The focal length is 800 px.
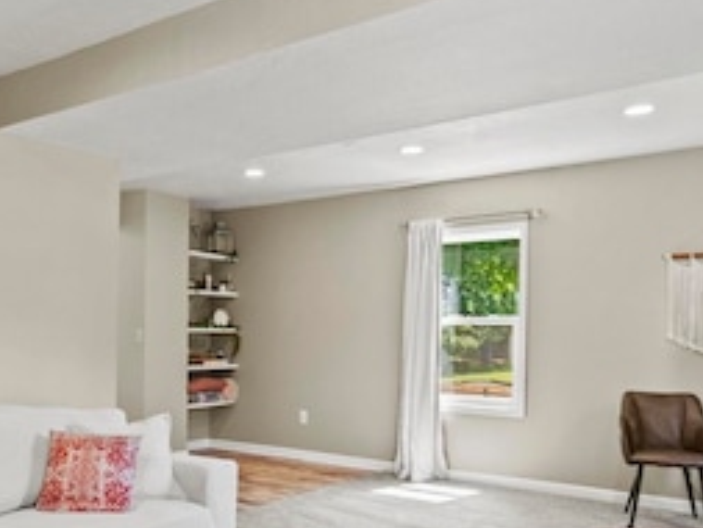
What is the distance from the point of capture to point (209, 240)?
7850 mm

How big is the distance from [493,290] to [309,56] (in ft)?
13.1

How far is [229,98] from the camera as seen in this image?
11.2 feet

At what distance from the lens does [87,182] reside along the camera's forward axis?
4292mm

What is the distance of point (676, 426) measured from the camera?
17.8ft

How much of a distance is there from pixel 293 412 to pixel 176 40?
4.90m

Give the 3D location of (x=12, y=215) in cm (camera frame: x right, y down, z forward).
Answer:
(-172, -25, 387)

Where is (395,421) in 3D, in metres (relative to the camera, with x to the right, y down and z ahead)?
(0.35, 1.36, 6.91)

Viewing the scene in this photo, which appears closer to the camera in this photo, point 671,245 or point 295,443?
point 671,245

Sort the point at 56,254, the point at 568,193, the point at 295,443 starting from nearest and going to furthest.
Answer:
the point at 56,254
the point at 568,193
the point at 295,443

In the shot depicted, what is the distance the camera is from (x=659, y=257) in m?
5.87

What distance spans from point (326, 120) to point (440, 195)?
124 inches

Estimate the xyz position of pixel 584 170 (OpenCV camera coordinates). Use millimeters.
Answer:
(1651, -654, 6231)

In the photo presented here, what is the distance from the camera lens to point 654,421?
545 centimetres

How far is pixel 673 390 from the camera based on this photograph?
18.9 ft

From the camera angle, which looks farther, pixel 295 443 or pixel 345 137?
pixel 295 443

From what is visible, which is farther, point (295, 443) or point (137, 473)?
point (295, 443)

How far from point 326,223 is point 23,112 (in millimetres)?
3975

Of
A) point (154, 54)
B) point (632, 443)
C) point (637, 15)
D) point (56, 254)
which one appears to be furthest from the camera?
point (632, 443)

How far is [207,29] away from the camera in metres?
3.05

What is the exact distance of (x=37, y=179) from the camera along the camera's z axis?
402 centimetres

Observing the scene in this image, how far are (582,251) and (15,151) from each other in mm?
4078

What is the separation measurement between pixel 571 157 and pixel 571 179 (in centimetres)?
35
